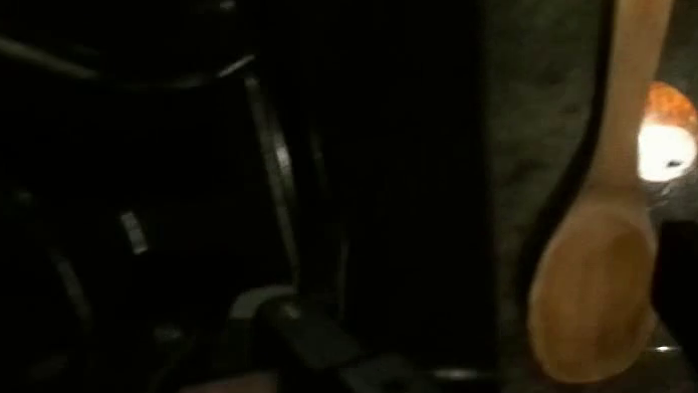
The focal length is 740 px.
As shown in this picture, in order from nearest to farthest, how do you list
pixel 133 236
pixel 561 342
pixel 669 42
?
pixel 669 42, pixel 133 236, pixel 561 342

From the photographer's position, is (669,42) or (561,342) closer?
(669,42)

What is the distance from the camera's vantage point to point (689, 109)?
0.232 m

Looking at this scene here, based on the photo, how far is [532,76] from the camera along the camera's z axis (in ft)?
0.761

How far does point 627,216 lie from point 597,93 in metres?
0.047

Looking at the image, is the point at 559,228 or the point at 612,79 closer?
the point at 612,79

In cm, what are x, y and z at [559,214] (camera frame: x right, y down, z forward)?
(7.5, 0.6, 26.1)

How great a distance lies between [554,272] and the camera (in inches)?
10.43

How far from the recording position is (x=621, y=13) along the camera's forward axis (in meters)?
0.215

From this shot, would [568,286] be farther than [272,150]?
Yes

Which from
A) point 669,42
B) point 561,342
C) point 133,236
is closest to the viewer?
point 669,42

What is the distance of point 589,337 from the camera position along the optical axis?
276 millimetres

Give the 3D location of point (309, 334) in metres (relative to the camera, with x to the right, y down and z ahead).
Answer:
(-0.006, 0.021, 0.110)

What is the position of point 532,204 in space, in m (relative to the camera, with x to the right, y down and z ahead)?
(0.065, 0.003, 0.260)

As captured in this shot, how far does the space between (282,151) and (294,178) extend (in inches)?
0.53

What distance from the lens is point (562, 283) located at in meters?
0.267

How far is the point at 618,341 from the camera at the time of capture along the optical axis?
27.6 centimetres

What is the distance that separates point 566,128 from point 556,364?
0.319 feet

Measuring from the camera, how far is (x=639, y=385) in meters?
0.307

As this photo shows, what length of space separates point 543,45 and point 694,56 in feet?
0.149

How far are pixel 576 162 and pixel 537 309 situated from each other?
59 mm

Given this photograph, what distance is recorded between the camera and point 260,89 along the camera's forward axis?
0.713 feet

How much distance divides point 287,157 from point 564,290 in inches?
4.48
